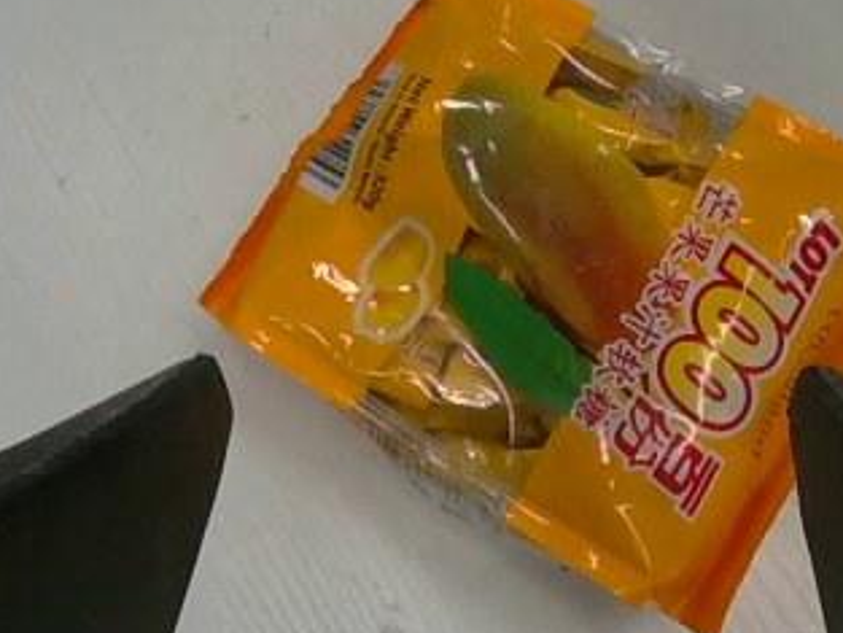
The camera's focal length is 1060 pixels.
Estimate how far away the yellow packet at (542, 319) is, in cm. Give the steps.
Real size ~ 13.0 cm
Endpoints: (444, 492), (686, 69)
Apparent size = sqrt((686 - 444)**2 + (492 - 69)**2) = 487 px
Distance from the camera = focal length * real size / apparent size = 1060 * 13.0 / 487 = 28.3 cm
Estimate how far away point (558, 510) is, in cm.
25.6
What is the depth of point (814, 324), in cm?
26.3
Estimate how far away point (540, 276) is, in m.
0.271
